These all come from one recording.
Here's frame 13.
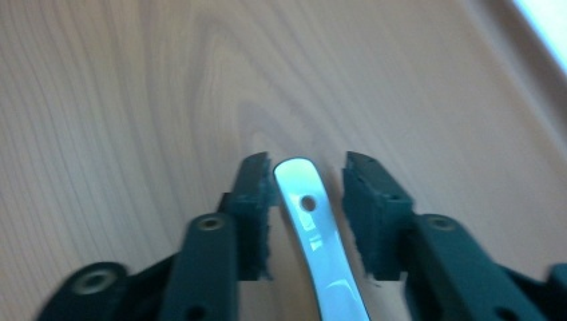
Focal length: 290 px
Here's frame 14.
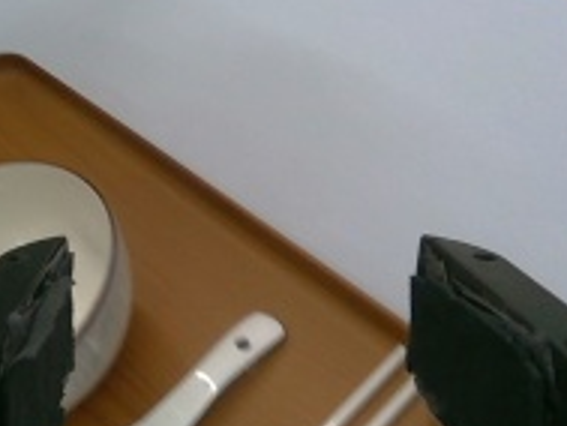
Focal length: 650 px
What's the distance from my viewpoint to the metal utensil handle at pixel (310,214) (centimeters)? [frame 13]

Around 11.9 centimeters.

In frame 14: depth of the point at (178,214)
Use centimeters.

The camera is 32.4 centimeters from the point at (178,214).

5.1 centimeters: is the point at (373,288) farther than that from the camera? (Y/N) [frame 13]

Y.

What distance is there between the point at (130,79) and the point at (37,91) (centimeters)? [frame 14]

It's about 6.2 centimeters.

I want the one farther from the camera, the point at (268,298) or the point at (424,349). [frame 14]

The point at (268,298), I'd say.

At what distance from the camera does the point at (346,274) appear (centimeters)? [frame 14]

Close to 29.4 centimeters.

